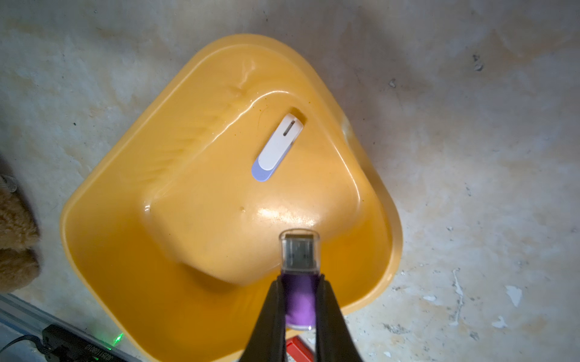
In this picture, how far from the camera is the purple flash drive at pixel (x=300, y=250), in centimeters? The depth is 8 centimeters.
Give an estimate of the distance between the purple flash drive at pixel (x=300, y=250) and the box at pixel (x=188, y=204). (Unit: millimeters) About 166 millimeters apart.
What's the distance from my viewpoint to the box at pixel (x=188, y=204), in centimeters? It's 20 centimeters away.
